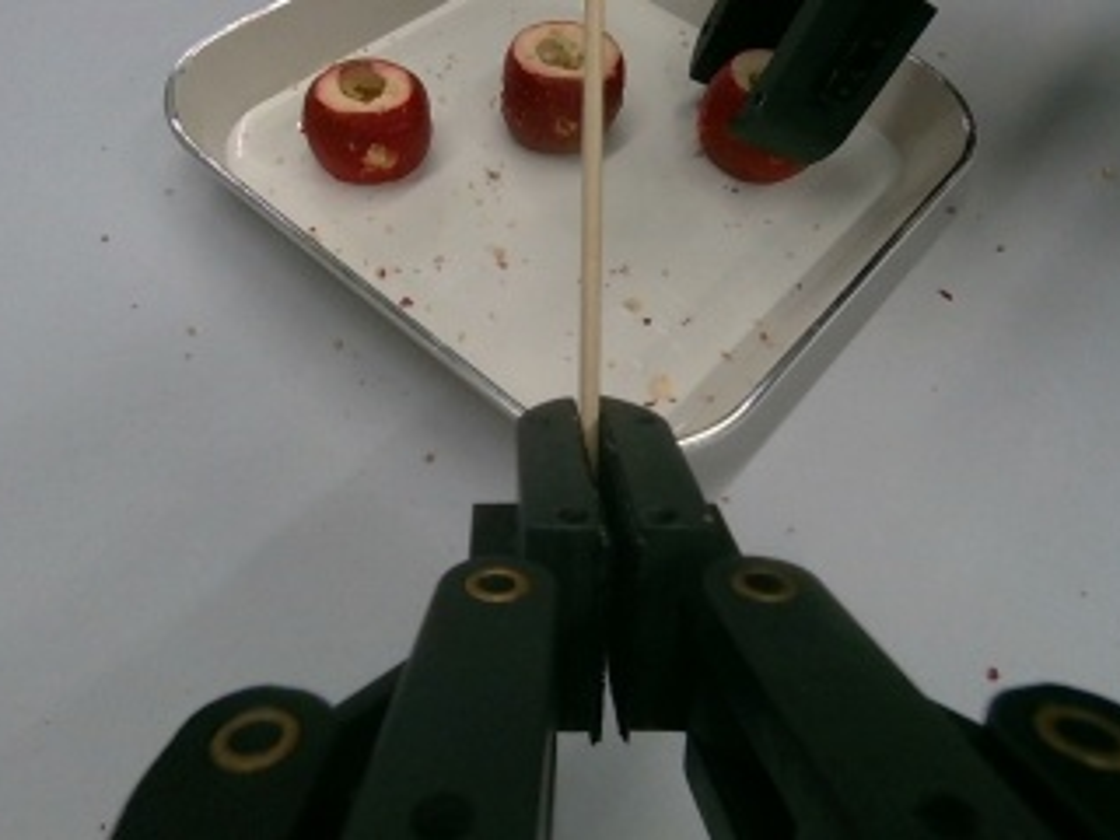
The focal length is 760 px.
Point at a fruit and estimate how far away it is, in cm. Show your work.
Location: (365, 113)
Endpoints: (356, 62), (377, 183)
Size in pixels = sqrt((377 - 356)^2 + (183 - 62)^2) = 123 px
Physical size ≈ 2.8 cm
Depth = focal length * physical size / size in pixels = 760 * 2.8 / 123 = 17.3 cm
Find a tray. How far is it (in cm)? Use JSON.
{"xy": [750, 271], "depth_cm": 17.3}
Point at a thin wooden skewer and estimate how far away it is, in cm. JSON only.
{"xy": [593, 442], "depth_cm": 9.5}
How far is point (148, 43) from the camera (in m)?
0.205
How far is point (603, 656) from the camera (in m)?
0.077
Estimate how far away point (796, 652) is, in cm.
5.9
